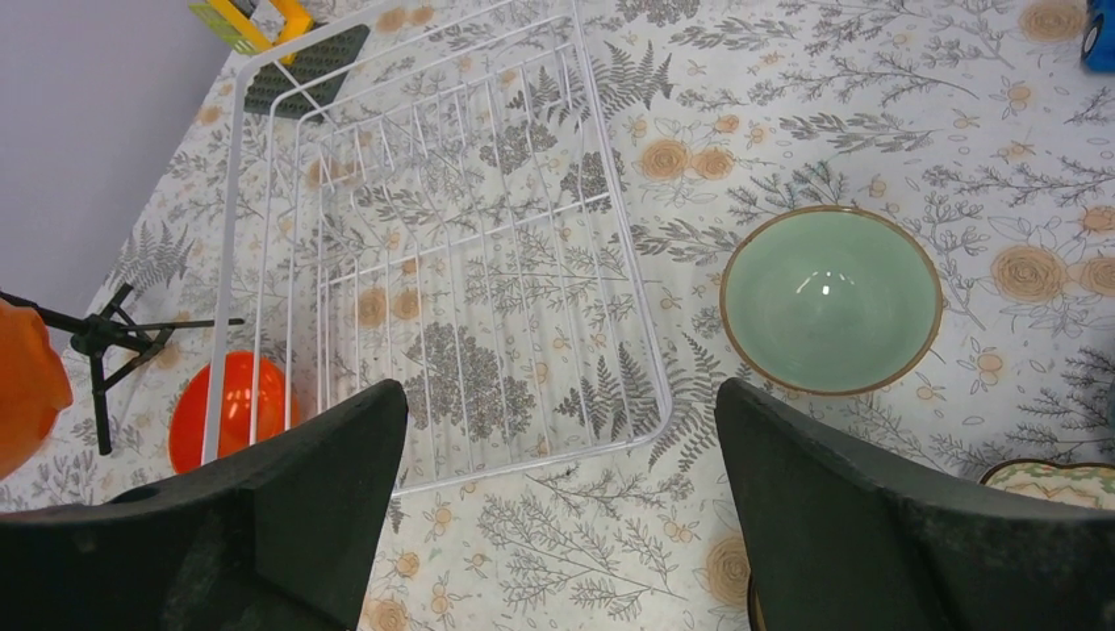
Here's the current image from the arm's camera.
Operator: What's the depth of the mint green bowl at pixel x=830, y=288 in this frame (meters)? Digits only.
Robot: 0.37
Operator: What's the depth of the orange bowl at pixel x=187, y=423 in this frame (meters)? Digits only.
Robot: 0.49
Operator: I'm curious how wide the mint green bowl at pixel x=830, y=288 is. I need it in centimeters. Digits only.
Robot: 12
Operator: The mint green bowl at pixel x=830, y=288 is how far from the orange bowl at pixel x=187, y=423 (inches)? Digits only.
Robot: 21
